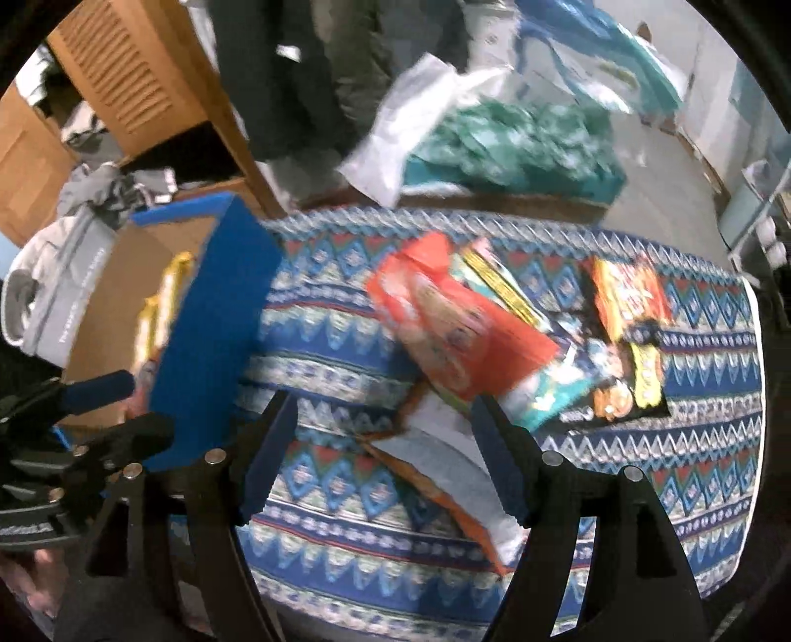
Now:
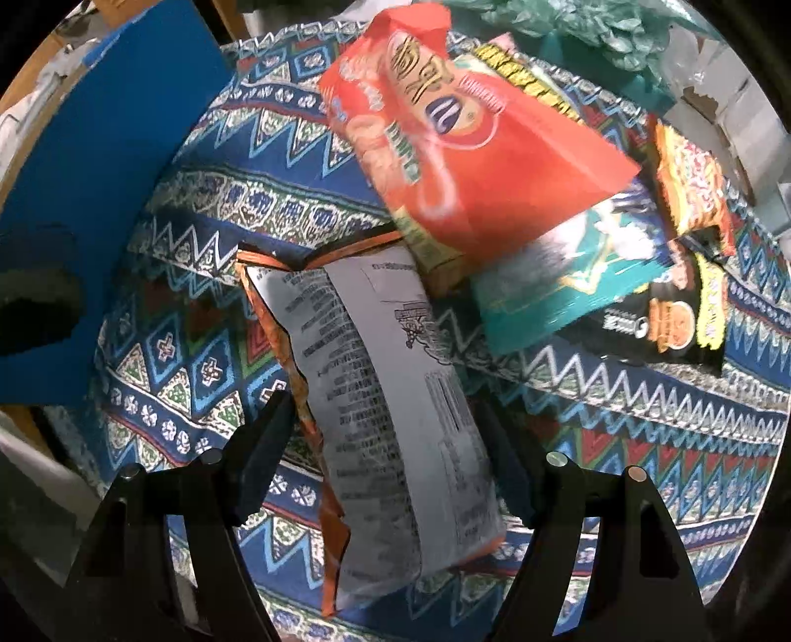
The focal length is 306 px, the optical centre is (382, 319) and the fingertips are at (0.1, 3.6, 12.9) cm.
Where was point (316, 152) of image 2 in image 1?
[375, 341]
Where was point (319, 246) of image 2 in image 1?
[395, 407]
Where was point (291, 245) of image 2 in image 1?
[378, 408]
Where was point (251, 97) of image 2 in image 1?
[318, 296]
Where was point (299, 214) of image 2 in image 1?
[376, 388]
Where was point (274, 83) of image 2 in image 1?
[332, 284]
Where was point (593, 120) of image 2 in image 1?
[552, 265]
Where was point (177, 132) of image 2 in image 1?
[257, 314]
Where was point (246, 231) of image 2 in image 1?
[347, 402]
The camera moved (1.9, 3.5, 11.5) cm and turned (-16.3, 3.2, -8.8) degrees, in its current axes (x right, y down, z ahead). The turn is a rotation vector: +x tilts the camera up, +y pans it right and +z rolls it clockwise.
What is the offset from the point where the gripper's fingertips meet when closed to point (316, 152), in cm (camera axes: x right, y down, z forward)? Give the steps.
Match in image 1: (375, 341)
Lens distortion: too large to triangulate
Depth by eye ~ 14.9 cm
Right of the camera ~ -3.7 cm
Down from the camera ~ -9.3 cm
From the fingertips = (right, down, depth) - fingertips = (-3.7, -9.3, 14.9) - (0.1, 3.6, 12.9) = (-3.8, -12.9, 2.0) cm
Would the fingertips close on that exact spot? no
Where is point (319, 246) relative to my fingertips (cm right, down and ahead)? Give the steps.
Match in image 1: (395, 407)
Lens distortion: too large to triangulate
Depth by eye ~ 14.3 cm
Right of the camera ~ -3.1 cm
Down from the camera ~ -3.5 cm
From the fingertips = (right, down, depth) - fingertips = (-3.1, -3.5, 14.3) - (0.1, 3.6, 12.9) = (-3.2, -7.1, 1.4) cm
Would the fingertips close on that exact spot? no
